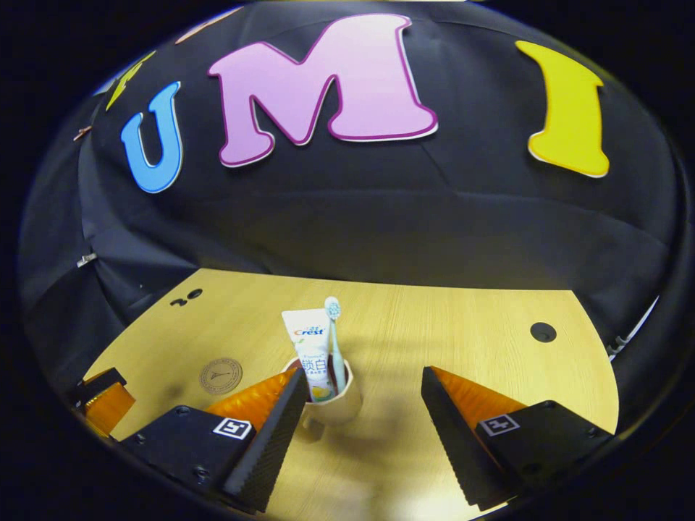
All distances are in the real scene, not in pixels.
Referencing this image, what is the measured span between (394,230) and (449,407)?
35.9 cm

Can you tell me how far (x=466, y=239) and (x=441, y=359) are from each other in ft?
0.801

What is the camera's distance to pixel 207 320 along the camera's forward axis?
1.567 ft

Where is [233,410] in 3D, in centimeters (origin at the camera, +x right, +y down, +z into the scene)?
(-5.8, 8.2, 8.0)

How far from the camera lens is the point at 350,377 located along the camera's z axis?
222 millimetres

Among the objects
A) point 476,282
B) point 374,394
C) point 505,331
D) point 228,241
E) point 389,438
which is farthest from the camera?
point 228,241

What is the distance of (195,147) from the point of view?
1.146 ft

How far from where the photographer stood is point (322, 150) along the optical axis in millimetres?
333

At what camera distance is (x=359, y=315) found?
0.450 m

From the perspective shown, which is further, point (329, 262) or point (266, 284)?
point (266, 284)

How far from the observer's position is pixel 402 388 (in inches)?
11.09

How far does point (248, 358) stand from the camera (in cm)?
36.4

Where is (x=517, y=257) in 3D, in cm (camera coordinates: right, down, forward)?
(34.0, -0.8, 37.6)

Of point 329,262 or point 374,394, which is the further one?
point 329,262

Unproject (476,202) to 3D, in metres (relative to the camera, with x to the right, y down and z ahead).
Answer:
(0.213, -0.110, 0.331)

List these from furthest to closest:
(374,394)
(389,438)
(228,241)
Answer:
(228,241)
(374,394)
(389,438)

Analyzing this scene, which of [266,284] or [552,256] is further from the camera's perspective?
[266,284]

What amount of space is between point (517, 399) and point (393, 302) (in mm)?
329

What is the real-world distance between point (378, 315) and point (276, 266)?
292mm

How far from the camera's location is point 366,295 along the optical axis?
508 mm

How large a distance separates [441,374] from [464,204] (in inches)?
12.59

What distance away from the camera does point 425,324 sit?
40.0 centimetres

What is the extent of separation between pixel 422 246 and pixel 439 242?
35mm
